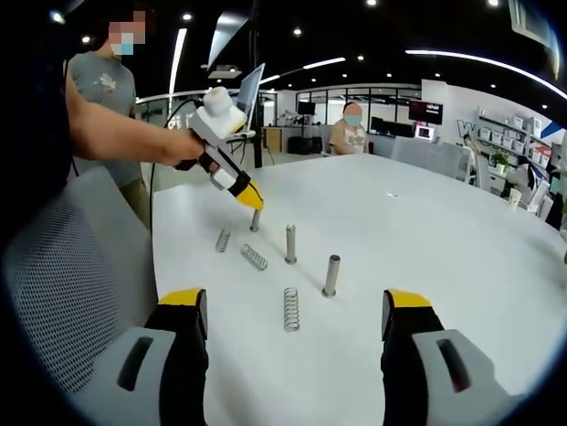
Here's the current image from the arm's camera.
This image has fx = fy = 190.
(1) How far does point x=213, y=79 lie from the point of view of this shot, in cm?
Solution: 426.3 cm
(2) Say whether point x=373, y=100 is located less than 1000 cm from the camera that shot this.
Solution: Yes
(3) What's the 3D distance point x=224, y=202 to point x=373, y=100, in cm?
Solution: 588.0 cm
